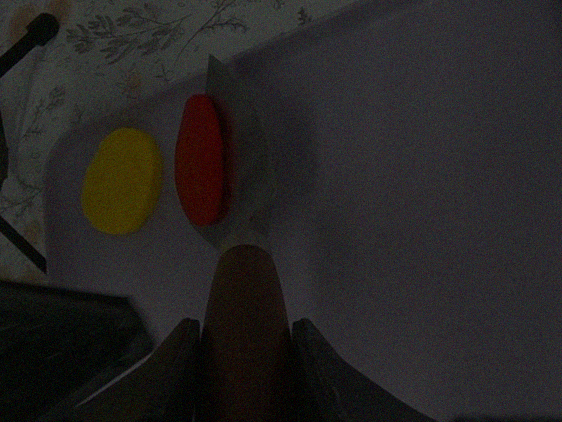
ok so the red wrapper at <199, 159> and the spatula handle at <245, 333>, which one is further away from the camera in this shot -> the red wrapper
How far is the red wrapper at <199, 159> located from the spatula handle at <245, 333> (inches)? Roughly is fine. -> roughly 5 inches
